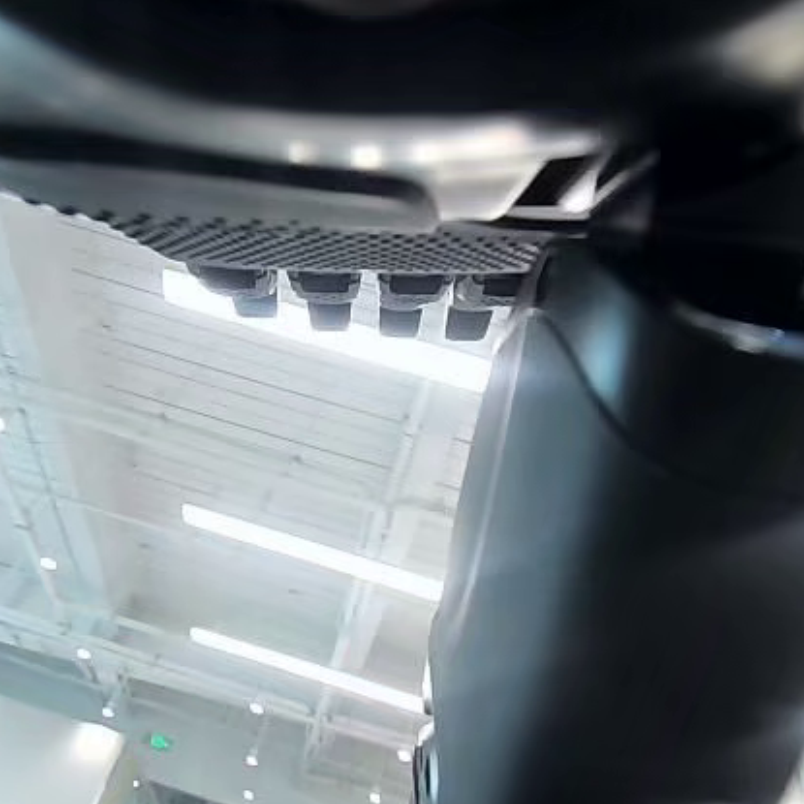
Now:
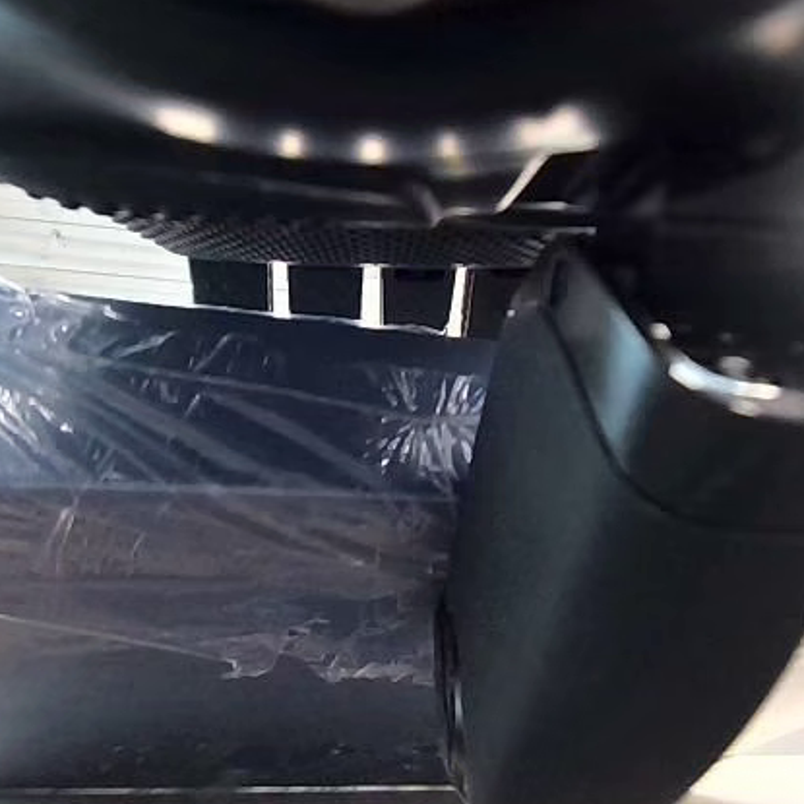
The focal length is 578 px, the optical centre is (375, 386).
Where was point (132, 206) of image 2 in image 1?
on the gripper
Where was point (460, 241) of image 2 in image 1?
on the gripper
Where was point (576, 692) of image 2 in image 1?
on the gripper
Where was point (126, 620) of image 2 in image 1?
out of view
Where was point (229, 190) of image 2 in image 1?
on the gripper
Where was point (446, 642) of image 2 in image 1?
on the gripper
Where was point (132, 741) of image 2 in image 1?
out of view
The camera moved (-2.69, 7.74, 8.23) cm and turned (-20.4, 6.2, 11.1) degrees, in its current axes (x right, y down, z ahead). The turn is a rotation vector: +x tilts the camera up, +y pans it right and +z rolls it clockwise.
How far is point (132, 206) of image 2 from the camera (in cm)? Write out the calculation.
Same point in image 1: it moves with the camera, so can't triangulate
Depth by eye ≈ 6.0 cm
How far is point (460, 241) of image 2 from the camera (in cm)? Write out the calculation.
Same point in image 1: it moves with the camera, so can't triangulate
Depth by eye ≈ 6.9 cm
